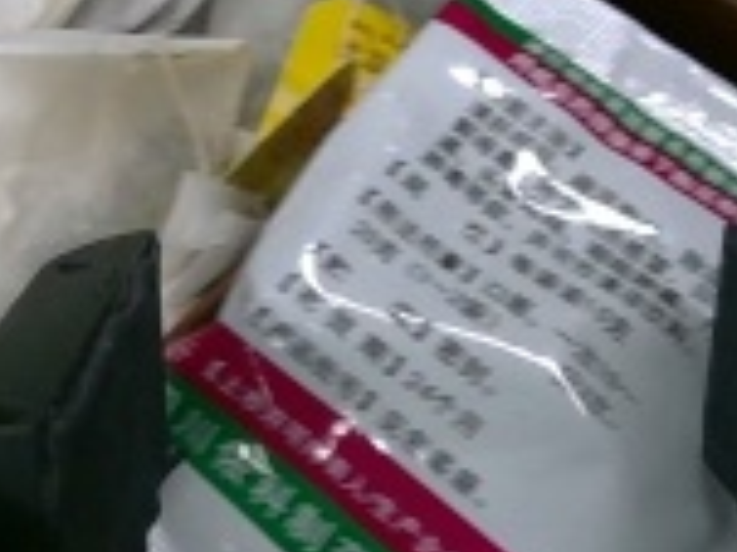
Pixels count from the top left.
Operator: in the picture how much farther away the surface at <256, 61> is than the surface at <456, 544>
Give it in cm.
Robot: 3.8
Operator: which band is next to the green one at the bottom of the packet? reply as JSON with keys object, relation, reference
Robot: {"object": "dark red band", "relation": "next to", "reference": "green band"}
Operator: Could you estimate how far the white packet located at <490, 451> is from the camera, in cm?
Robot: 11.0
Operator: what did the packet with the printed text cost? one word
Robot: Unknown
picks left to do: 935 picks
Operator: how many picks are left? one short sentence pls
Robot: There are 935 picks left.
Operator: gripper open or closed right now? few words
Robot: Open, jaws apart
